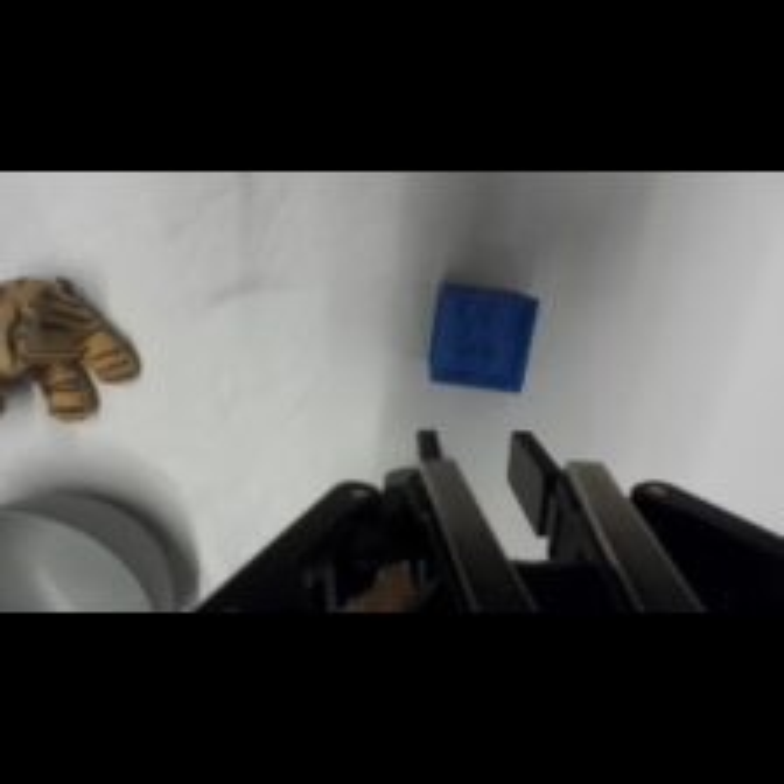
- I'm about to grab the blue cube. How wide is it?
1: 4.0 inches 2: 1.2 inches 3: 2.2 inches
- 3
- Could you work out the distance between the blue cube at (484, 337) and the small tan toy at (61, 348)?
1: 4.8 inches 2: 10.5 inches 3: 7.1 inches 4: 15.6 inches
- 2
